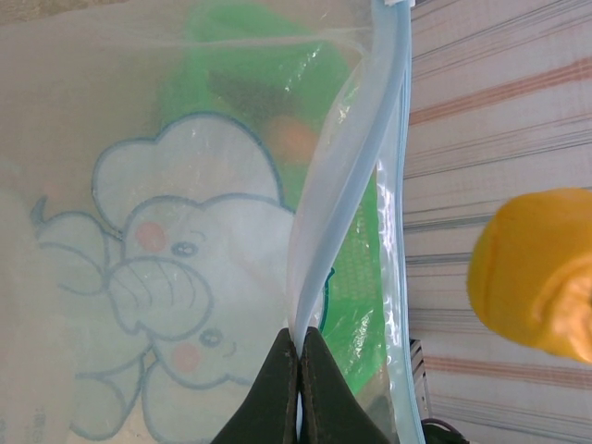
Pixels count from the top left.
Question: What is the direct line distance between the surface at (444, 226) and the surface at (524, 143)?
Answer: 20.6 cm

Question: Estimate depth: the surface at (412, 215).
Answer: 77.0 cm

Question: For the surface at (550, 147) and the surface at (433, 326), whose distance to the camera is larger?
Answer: the surface at (433, 326)

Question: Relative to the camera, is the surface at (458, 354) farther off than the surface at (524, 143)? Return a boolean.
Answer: true

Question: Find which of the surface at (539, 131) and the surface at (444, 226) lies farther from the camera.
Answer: the surface at (444, 226)

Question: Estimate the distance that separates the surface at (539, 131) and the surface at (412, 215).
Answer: 27.1 cm

